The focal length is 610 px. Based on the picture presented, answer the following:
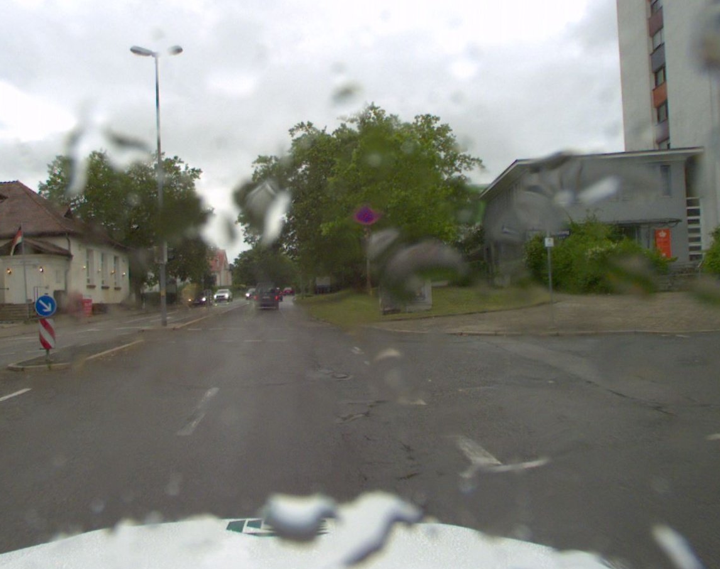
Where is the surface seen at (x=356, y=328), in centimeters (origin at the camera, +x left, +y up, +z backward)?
(28, -153, -2182)

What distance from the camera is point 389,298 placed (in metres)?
25.7

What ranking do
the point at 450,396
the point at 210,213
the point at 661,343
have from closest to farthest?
1. the point at 450,396
2. the point at 661,343
3. the point at 210,213

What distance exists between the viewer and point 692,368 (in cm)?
1060

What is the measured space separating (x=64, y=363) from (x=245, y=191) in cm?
3395

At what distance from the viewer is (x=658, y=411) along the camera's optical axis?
25.3ft

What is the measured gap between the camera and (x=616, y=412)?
24.7ft

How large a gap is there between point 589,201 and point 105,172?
123 ft

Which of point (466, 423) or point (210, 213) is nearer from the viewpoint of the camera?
point (466, 423)

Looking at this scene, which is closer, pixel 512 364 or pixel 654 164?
pixel 512 364

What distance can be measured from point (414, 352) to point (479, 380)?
160 inches

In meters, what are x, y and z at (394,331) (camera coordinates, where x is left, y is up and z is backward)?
(-0.96, -1.49, -20.12)

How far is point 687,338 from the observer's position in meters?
15.2

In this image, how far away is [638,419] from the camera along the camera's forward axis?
7160 millimetres

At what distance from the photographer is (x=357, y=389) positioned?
9109 mm

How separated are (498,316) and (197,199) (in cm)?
4002

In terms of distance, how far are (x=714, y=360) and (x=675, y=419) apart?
512 centimetres

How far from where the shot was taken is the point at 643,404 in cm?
794

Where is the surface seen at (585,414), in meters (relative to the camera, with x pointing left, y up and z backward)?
(-2.51, -1.47, -7.47)

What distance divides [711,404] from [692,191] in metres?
40.5

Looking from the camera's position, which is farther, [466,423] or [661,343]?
[661,343]

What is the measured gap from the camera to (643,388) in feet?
30.1

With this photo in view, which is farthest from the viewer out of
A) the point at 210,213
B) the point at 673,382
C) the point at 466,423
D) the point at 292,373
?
the point at 210,213
